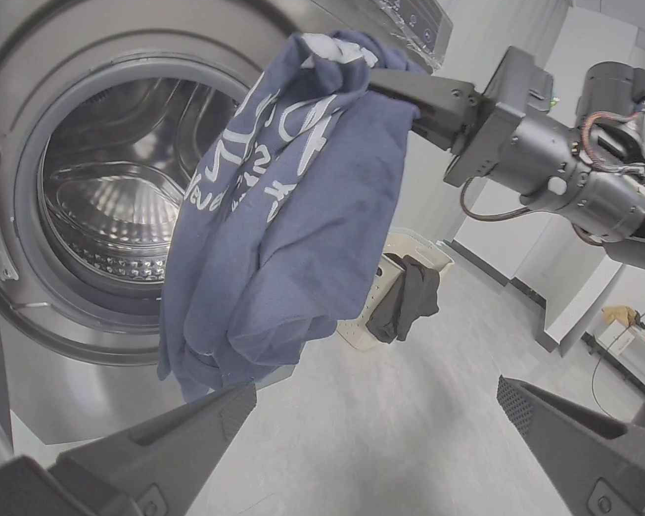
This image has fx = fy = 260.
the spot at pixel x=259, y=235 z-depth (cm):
15.5
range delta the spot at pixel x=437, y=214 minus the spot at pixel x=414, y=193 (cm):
36.5
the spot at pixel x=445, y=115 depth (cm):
13.1
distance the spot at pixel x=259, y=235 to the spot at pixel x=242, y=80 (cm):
16.9
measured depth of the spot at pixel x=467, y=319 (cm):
126.5
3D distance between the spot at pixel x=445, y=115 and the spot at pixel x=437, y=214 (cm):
193.2
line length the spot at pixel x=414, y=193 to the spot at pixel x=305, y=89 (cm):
151.6
